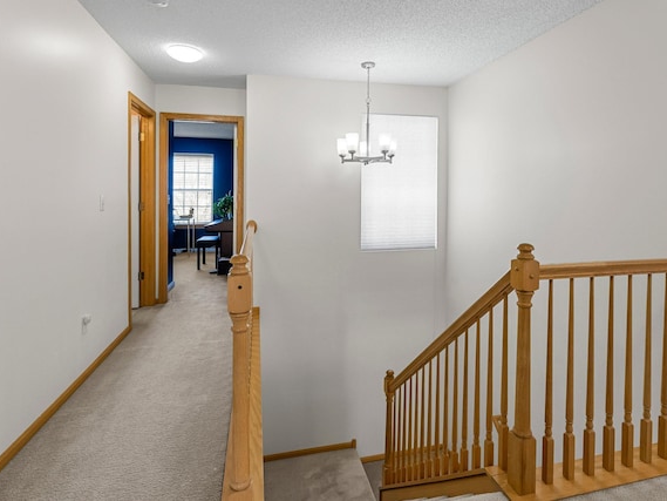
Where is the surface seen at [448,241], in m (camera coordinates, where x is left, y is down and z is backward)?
(-1.35, -0.11, -5.00)

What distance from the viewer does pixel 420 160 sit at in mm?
4972

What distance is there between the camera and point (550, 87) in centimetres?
325

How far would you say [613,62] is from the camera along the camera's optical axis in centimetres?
268

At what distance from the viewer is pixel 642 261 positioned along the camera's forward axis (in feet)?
6.09

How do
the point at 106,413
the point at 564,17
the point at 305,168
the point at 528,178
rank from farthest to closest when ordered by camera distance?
the point at 305,168, the point at 528,178, the point at 564,17, the point at 106,413

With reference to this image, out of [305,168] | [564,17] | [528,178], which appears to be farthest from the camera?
[305,168]

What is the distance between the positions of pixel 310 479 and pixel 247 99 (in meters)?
4.00

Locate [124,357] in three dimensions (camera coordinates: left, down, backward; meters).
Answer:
(1.61, 0.82, -3.36)

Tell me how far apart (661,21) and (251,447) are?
121 inches

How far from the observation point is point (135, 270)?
15.6ft

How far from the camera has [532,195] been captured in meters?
3.50

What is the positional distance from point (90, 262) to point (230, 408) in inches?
60.1

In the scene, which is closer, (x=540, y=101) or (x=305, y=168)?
(x=540, y=101)

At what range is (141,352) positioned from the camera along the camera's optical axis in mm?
3463

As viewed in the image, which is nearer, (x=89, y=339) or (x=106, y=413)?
(x=106, y=413)

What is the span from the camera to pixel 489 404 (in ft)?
6.72

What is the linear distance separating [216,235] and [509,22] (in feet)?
22.3

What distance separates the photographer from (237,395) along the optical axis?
1352 millimetres

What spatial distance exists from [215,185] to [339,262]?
594 centimetres

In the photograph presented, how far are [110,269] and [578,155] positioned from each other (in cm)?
370

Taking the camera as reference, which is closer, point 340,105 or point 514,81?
point 514,81

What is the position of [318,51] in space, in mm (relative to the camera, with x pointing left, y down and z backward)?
(130, -1732, -3730)
